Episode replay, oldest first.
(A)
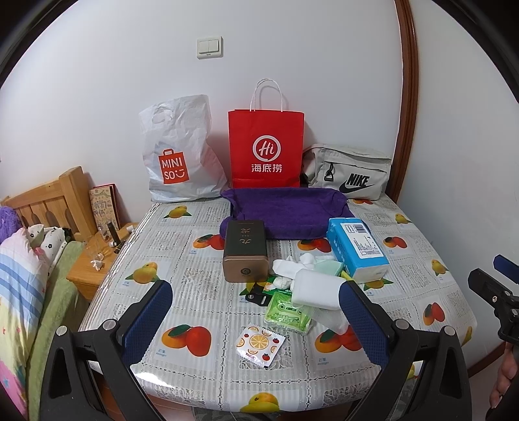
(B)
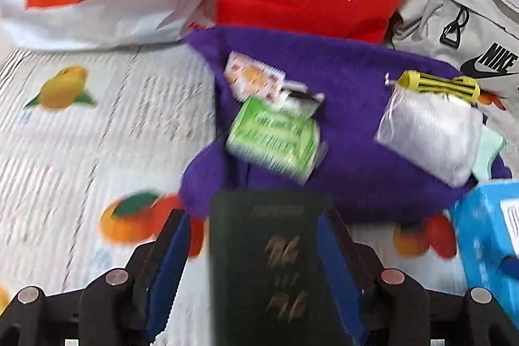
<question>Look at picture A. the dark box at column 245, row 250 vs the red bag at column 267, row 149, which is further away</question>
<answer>the red bag</answer>
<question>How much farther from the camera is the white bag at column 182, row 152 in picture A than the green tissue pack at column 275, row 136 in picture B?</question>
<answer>241 mm</answer>
